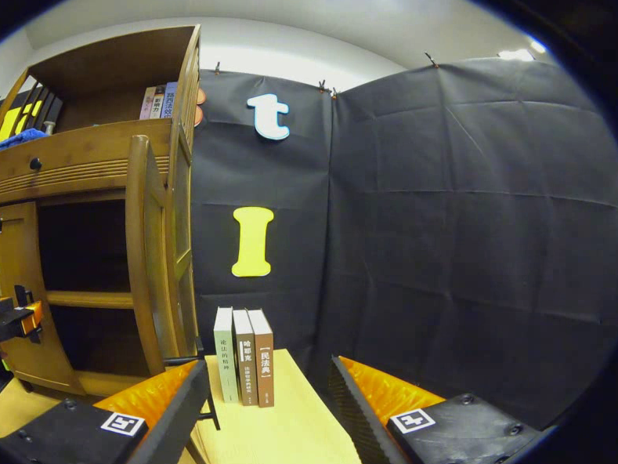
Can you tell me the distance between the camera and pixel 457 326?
0.681 metres

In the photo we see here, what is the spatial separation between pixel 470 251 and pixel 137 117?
1.205m

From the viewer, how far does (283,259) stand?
1.087 metres

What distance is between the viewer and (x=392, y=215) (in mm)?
940

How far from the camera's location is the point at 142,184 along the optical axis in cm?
12.9

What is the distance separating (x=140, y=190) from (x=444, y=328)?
0.916 meters

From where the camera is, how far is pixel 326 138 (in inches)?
47.15

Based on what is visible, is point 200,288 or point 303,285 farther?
point 303,285

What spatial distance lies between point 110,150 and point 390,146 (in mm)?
958

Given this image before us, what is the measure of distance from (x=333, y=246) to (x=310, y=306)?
344 mm

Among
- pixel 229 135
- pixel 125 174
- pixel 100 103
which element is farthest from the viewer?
pixel 229 135

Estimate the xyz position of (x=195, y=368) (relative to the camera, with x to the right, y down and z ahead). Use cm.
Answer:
(-6.5, 9.3, 11.8)

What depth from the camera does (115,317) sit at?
2.039 feet

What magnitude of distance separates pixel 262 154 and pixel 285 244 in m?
0.454

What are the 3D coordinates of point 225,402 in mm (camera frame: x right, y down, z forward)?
(-210, 534, 515)

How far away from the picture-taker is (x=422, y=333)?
2.555ft

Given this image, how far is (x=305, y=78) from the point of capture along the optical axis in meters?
1.159

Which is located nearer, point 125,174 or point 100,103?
point 125,174

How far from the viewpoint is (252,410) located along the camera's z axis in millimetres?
496

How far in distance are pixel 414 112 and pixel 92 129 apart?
1.046 metres

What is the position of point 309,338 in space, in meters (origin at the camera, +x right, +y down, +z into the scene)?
(0.020, 0.612, 1.182)

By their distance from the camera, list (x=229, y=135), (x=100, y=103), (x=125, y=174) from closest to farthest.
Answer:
(x=125, y=174) → (x=100, y=103) → (x=229, y=135)

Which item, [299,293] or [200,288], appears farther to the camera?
[299,293]
